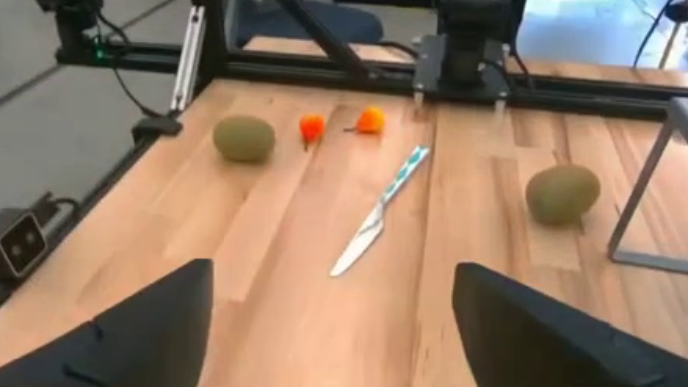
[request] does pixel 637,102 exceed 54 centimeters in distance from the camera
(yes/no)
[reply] yes
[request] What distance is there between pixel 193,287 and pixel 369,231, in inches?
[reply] Measured point to point, pixel 193,287 and pixel 369,231 are 16.0 inches apart.
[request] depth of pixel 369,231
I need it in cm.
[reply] Relative to the camera, pixel 369,231 sits at a depth of 48.9 centimeters.
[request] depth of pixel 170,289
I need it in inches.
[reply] Seen from the camera, pixel 170,289 lies at a depth of 3.3 inches.
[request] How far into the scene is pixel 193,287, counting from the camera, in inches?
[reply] The z-distance from the camera to pixel 193,287 is 3.4 inches.
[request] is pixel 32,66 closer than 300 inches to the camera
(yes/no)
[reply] yes
